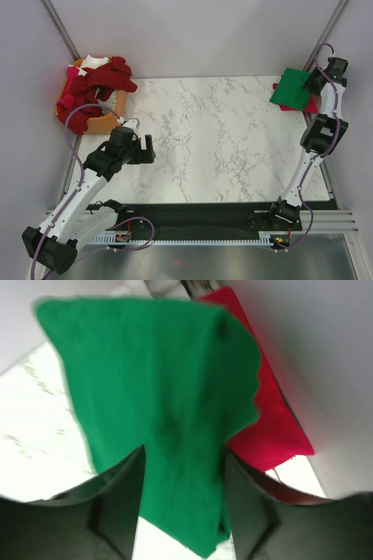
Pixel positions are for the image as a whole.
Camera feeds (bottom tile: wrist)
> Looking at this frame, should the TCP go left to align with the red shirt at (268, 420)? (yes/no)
no
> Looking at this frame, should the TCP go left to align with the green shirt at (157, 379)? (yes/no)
yes
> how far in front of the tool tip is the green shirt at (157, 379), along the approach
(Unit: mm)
about 49 millimetres
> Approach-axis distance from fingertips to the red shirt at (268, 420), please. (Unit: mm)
about 63 millimetres
